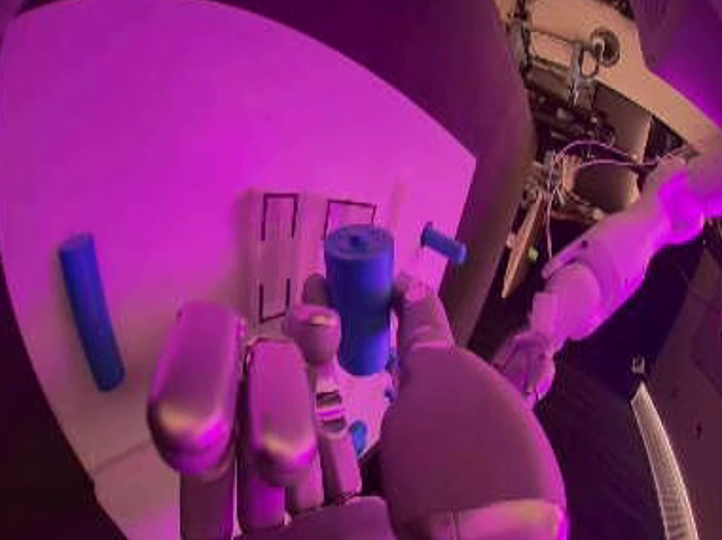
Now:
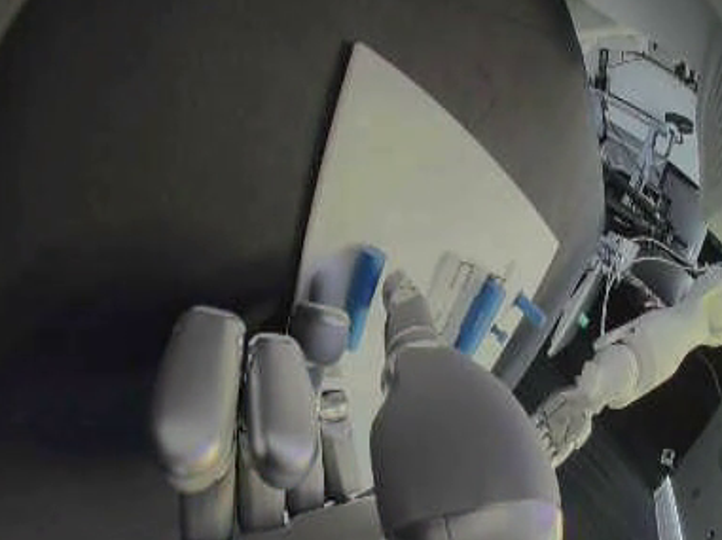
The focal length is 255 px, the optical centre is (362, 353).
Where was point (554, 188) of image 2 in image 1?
[447, 80]
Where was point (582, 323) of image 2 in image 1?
[532, 257]
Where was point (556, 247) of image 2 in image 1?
[475, 164]
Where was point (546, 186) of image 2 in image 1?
[431, 75]
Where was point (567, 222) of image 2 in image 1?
[482, 132]
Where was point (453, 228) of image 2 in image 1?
[246, 149]
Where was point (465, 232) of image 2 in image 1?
[275, 149]
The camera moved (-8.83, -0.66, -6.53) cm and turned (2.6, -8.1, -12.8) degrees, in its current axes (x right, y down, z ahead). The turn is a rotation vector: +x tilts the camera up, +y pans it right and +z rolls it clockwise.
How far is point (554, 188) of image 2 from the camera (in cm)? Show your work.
Same point in image 1: (447, 80)
Lens distortion: too large to triangulate
Depth ≈ 23.0 cm
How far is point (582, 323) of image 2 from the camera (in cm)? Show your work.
Same point in image 1: (532, 257)
Lens distortion: too large to triangulate
Depth ≈ 147.2 cm
